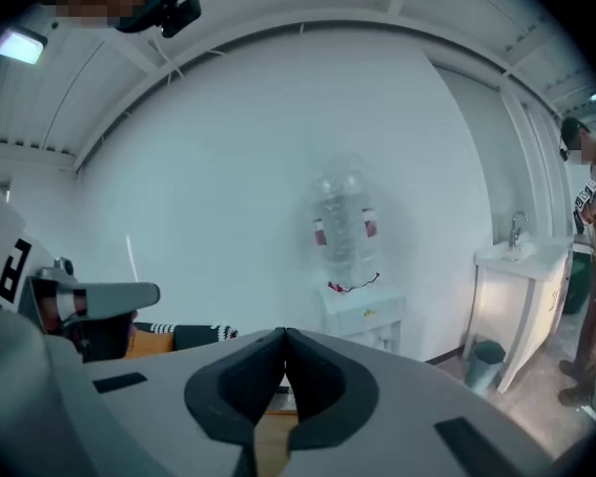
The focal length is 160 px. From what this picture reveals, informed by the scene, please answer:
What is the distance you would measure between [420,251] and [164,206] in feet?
5.217

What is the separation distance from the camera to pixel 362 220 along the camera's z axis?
525 mm

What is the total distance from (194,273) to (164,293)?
0.379m

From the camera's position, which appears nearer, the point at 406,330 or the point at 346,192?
the point at 346,192

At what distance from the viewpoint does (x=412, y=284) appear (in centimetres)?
75.1

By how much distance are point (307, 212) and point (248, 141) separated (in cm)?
52.8

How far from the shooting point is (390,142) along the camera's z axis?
73.6cm

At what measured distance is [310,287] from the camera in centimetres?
80.4

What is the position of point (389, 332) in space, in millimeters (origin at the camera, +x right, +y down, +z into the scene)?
(358, 352, 505)

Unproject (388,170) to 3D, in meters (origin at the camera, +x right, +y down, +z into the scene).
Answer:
(0.468, -0.354, 0.743)

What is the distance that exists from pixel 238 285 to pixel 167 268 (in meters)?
0.565

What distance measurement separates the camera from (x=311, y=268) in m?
0.799

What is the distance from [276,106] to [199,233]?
0.878 m

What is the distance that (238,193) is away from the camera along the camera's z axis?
816mm

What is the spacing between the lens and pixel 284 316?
2.709 feet

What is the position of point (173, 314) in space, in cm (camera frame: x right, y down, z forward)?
(-92.1, 55.8, 89.6)

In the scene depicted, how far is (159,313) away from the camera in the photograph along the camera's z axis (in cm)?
91.0

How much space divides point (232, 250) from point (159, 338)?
911 millimetres

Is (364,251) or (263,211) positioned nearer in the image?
(364,251)

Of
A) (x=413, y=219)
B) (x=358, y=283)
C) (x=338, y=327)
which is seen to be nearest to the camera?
(x=338, y=327)

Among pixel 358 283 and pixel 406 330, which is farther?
pixel 406 330

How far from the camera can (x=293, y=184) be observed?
78.9 centimetres

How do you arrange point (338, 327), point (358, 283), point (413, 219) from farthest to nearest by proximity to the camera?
point (413, 219) > point (358, 283) > point (338, 327)
